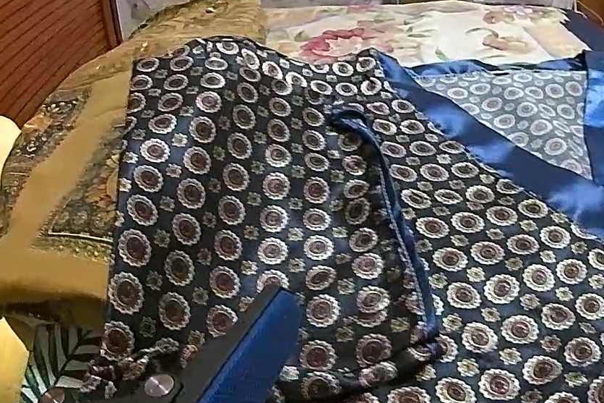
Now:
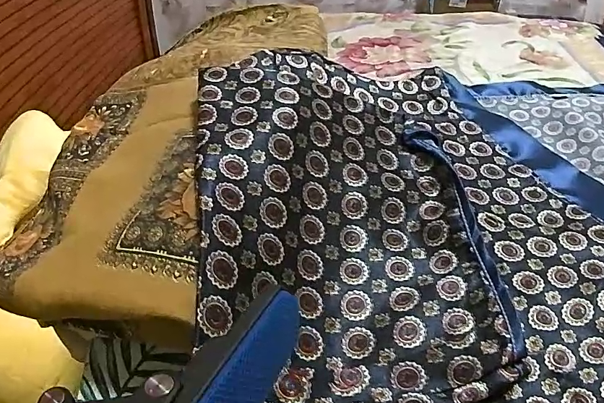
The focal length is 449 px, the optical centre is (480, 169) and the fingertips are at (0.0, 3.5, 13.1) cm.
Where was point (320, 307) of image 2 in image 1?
[236, 287]
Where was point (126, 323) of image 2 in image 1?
[58, 306]
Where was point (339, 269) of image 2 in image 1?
[257, 249]
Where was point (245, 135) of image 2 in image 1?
[169, 120]
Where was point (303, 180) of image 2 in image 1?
[224, 162]
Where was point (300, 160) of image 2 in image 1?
[222, 142]
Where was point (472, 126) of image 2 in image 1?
[405, 104]
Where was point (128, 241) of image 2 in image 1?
[58, 226]
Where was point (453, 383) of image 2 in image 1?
[361, 363]
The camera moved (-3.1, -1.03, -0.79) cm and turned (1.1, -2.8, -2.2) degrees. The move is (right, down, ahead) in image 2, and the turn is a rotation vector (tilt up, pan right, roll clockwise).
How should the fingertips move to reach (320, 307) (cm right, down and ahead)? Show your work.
Match in image 1: (236, 287)
Lens distortion: too large to triangulate
Depth by eye: about 18.8 cm
Right of the camera: about -7.3 cm
Down from the camera: about 6.3 cm
From the fingertips = (right, down, depth) - fingertips = (-7.3, 6.3, 18.8) - (0.0, 3.5, 13.1) = (-7.3, 2.8, 5.7) cm
Between the fingers? no
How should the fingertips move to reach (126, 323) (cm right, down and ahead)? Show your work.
Match in image 1: (58, 306)
Lens distortion: too large to triangulate
Depth by eye: about 13.3 cm
Right of the camera: about -14.6 cm
Down from the camera: about 6.4 cm
From the fingertips = (right, down, depth) - fingertips = (-14.6, 6.4, 13.3) - (0.0, 3.5, 13.1) = (-14.6, 2.9, 0.2) cm
Between the fingers? no
